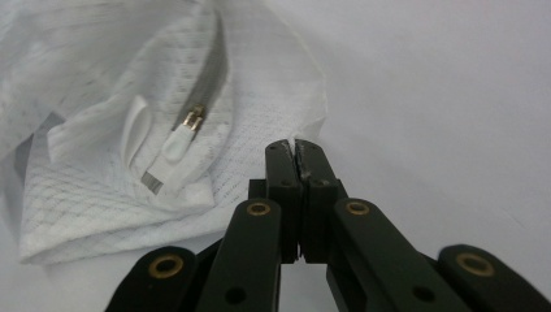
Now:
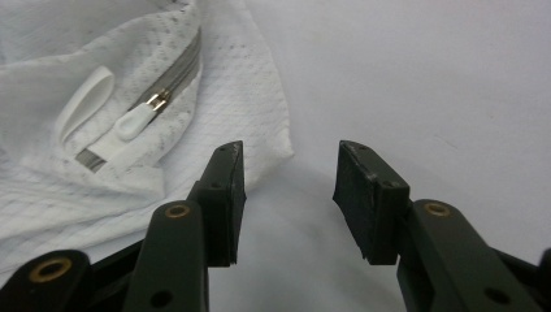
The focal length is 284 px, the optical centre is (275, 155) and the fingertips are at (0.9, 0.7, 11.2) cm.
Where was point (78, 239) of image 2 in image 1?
[149, 238]
